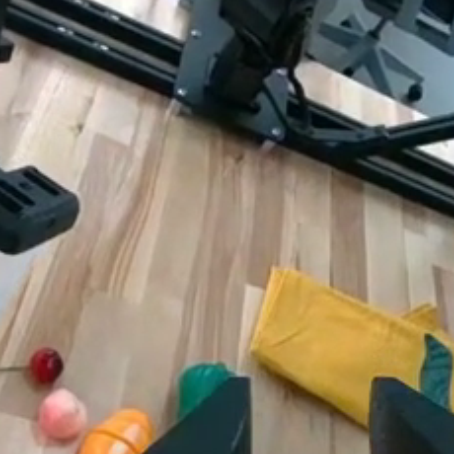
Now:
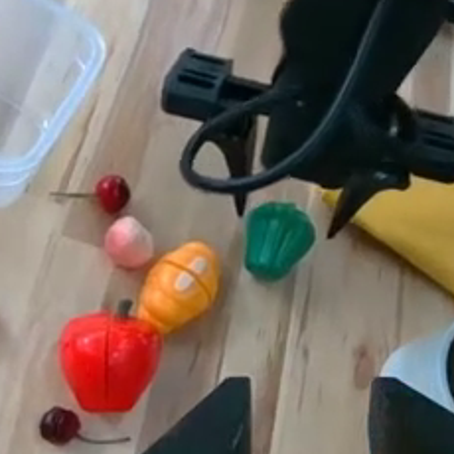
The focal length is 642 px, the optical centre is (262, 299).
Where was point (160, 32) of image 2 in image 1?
[91, 207]
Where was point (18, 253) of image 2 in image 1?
out of view
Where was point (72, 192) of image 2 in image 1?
[5, 366]
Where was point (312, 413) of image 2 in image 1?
out of view
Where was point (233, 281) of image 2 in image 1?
hidden
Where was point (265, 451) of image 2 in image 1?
out of view
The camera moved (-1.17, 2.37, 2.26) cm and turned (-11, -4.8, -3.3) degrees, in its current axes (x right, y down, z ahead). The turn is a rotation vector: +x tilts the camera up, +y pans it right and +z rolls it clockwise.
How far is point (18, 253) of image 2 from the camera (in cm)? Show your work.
Same point in image 1: out of view, so can't triangulate
Depth by eye ≈ 40.2 cm
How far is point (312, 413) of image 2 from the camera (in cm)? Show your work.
Same point in image 1: out of view, so can't triangulate
Depth by eye ≈ 44.7 cm
